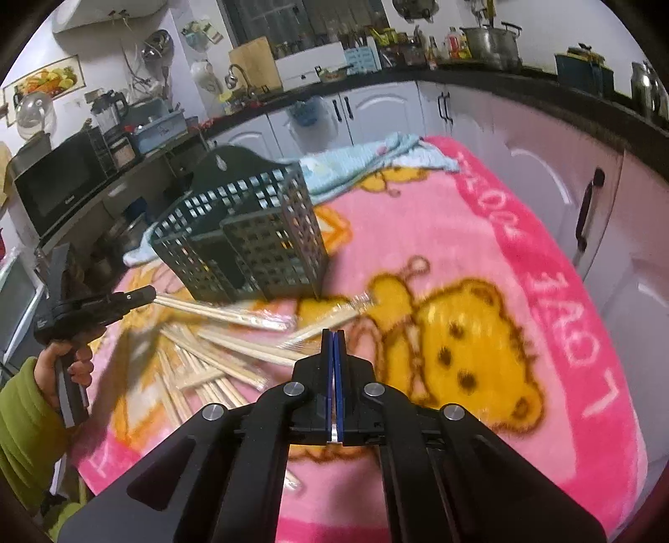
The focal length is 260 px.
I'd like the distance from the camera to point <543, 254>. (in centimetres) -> 21
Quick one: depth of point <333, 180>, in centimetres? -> 42
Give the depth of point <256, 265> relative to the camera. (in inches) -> 9
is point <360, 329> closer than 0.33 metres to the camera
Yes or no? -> Yes
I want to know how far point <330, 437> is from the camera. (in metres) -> 0.07
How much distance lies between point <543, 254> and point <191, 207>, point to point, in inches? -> 16
